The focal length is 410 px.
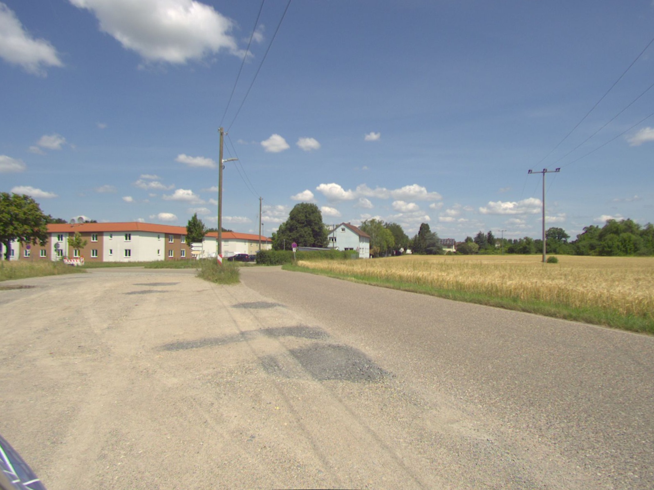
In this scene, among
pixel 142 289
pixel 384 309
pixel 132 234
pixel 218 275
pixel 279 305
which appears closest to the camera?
pixel 384 309

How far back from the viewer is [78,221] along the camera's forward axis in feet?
255

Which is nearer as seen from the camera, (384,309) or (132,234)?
(384,309)

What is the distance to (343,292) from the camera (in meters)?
13.9

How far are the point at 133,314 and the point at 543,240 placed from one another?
56.8 metres

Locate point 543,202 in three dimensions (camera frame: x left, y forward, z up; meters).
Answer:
(-29.23, 55.65, 5.60)

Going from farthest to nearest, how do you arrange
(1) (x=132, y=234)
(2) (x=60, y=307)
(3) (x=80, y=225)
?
1. (3) (x=80, y=225)
2. (1) (x=132, y=234)
3. (2) (x=60, y=307)

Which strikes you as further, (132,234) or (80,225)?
(80,225)

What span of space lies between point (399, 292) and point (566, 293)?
197 inches

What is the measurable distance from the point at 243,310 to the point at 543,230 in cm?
5519

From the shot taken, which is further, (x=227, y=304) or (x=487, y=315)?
(x=227, y=304)

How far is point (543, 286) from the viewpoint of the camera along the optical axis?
10.9 meters

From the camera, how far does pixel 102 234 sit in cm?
7330

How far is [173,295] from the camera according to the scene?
14396 mm

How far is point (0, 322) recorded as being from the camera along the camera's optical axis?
8.98 metres

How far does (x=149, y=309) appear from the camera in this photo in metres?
10.8

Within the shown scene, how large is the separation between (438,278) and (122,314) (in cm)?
1057

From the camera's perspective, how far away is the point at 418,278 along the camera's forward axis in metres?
16.4

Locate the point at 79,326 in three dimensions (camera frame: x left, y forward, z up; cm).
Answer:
(504, 823, -162)

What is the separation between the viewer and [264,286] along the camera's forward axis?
17.0 meters

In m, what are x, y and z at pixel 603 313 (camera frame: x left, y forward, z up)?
(-5.23, 7.80, -1.26)

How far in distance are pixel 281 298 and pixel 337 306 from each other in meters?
2.79

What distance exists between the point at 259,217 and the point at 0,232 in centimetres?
3207
